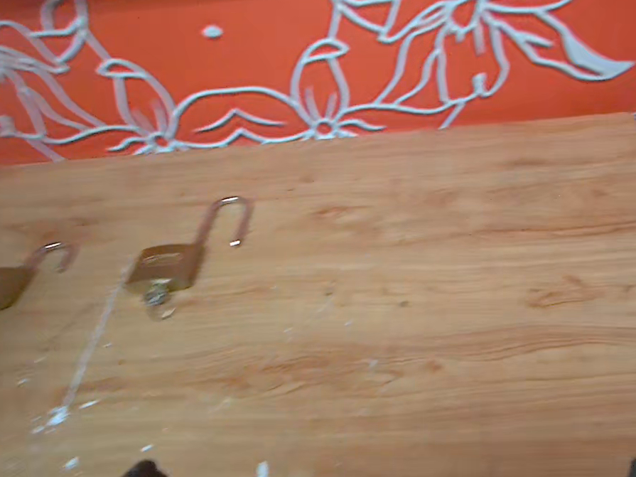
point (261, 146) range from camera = 25.1 inches
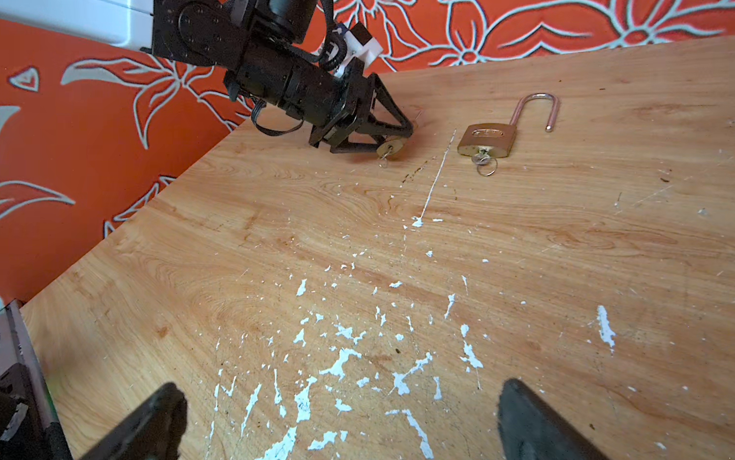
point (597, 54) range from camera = 18.7 inches
